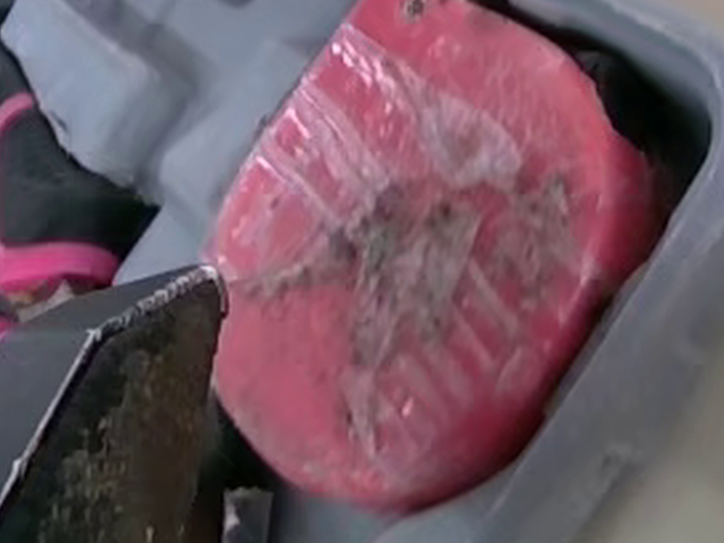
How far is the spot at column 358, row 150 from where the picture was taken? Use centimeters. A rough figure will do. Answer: 12 cm
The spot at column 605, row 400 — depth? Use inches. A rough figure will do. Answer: 4 in
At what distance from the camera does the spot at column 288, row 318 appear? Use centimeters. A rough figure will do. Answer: 12 cm
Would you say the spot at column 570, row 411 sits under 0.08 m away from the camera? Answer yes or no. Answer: no
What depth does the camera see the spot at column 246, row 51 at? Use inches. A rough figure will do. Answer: 6 in
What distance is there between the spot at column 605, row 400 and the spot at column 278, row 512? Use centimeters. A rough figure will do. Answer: 5 cm
